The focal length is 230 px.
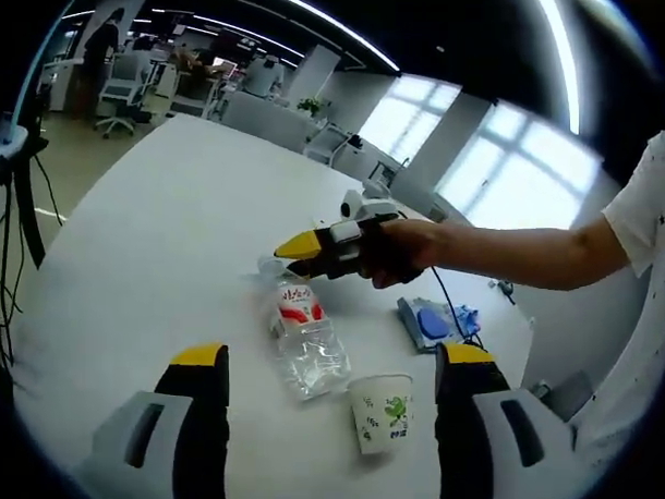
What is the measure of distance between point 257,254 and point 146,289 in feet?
0.57

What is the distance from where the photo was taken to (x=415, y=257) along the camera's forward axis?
29.3 centimetres

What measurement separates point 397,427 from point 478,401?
144mm

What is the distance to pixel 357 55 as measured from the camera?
12.612ft

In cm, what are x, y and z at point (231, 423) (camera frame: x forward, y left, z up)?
(13.8, 8.5, -14.7)

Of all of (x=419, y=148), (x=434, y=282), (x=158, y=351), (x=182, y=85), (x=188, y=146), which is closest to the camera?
(x=158, y=351)

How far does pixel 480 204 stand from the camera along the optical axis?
2.32m

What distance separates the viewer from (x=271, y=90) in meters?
2.13

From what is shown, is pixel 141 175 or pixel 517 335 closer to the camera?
pixel 141 175

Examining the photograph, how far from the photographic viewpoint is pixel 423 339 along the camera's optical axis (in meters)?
0.35

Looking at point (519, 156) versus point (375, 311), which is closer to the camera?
point (375, 311)

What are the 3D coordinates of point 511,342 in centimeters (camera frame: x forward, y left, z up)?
(66.2, -72.7, -38.3)

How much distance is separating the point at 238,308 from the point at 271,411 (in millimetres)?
120

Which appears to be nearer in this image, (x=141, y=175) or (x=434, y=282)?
(x=141, y=175)

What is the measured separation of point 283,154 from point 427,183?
2.63m

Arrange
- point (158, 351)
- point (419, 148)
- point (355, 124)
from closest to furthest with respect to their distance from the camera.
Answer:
point (158, 351) → point (419, 148) → point (355, 124)

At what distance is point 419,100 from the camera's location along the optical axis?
3203 mm

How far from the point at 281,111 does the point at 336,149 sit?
1.72 meters

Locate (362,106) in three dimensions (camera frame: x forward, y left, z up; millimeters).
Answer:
(4360, -666, 3180)

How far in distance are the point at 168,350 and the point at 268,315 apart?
0.403 feet

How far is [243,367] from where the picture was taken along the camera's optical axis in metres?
0.19

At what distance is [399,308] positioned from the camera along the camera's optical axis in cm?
40.0

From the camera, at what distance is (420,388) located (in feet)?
0.92
